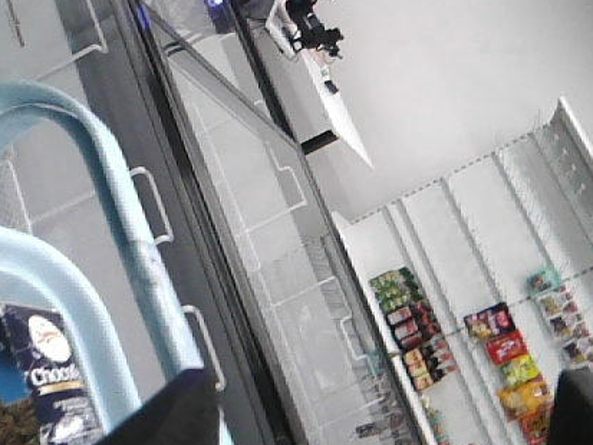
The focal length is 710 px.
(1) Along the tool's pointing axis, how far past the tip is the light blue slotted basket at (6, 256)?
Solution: 20cm
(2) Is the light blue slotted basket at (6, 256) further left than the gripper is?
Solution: yep
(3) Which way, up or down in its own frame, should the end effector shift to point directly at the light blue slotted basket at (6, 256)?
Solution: down
